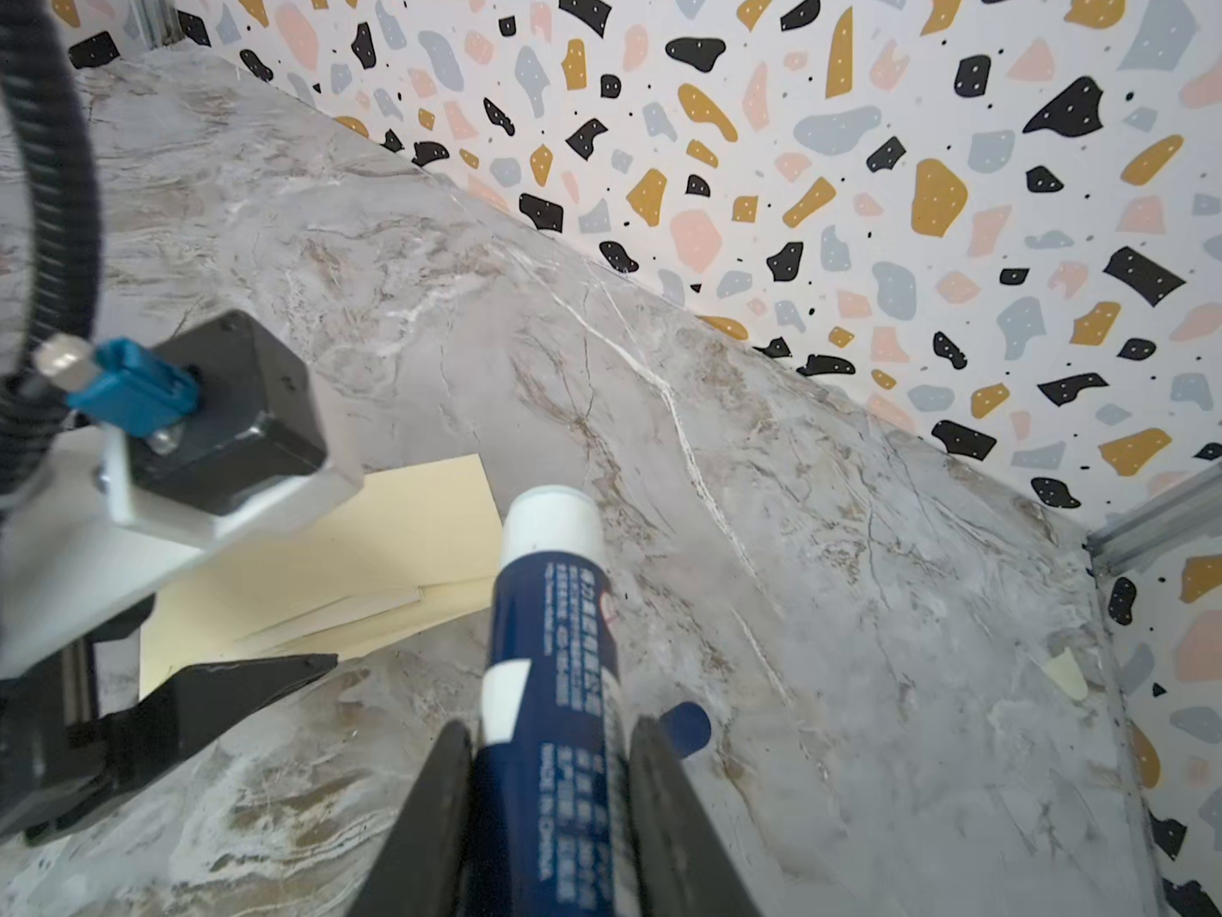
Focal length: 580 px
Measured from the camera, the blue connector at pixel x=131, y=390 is 11 centimeters away.
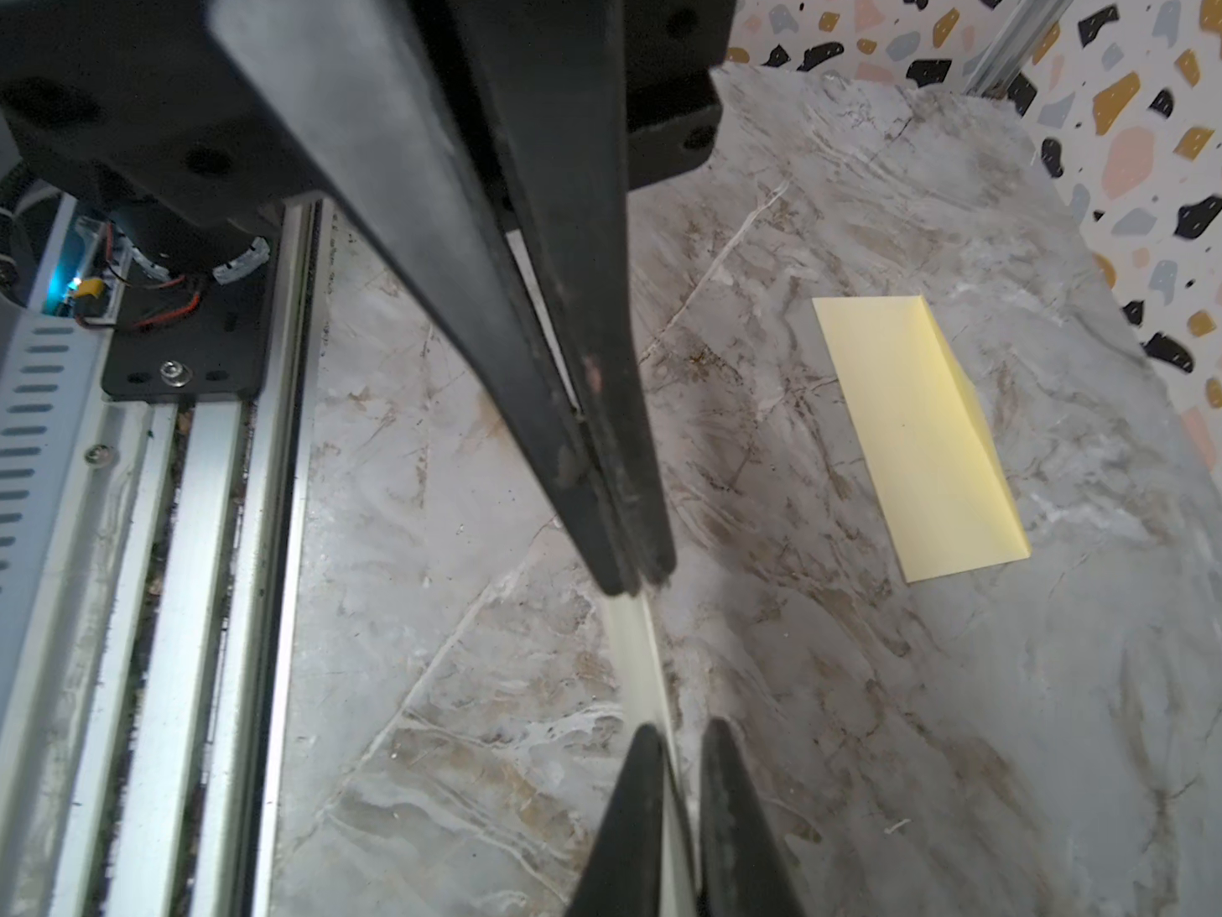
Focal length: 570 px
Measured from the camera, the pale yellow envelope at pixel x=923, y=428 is 44 centimeters away.
